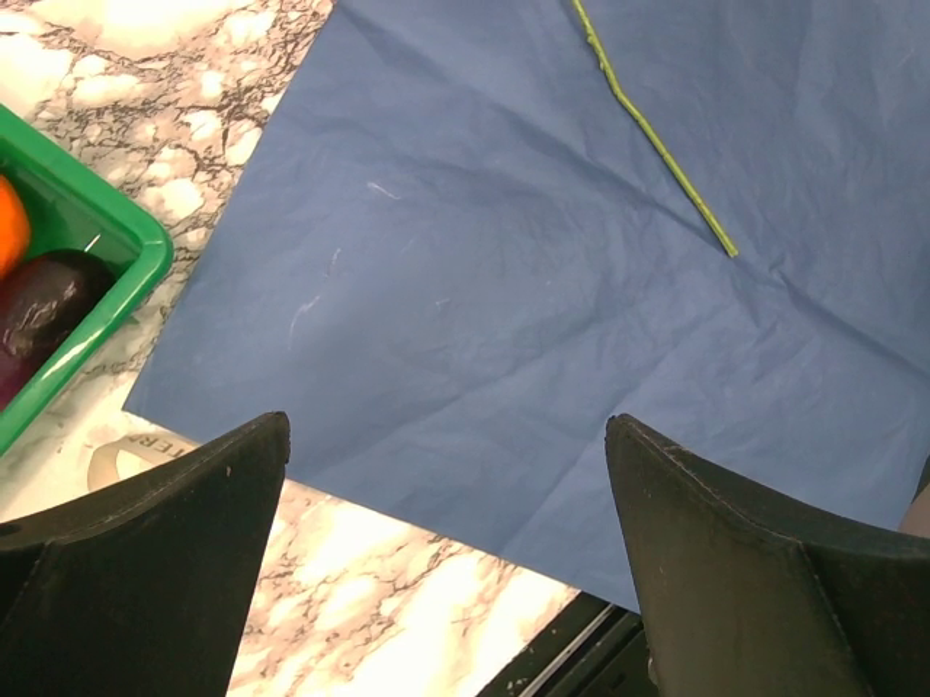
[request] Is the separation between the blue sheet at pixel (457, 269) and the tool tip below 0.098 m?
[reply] no
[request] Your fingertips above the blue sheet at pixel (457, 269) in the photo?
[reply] no
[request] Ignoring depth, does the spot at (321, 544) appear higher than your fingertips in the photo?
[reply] no
